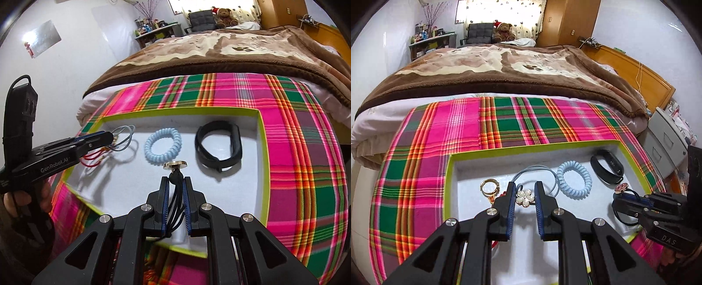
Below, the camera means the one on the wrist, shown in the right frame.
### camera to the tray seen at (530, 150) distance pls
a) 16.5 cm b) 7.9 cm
a) 16.5 cm

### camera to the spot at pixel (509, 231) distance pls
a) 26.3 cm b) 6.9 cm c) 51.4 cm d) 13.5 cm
b) 6.9 cm

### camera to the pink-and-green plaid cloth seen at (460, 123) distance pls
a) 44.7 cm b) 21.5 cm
b) 21.5 cm

